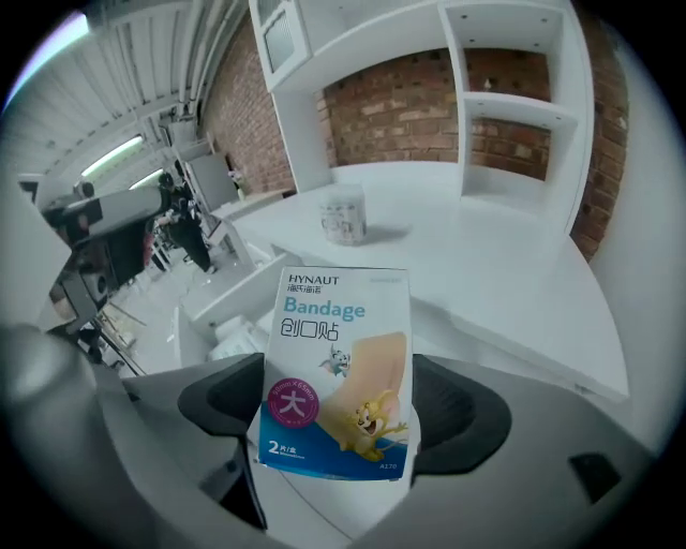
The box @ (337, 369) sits 7 centimeters from the camera.
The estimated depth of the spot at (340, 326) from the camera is 8 centimeters.
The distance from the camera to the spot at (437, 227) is 24 centimeters.
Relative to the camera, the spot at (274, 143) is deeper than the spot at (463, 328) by 92 centimeters.
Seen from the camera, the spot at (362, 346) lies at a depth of 8 centimeters.
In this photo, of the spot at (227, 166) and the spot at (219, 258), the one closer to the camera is the spot at (227, 166).
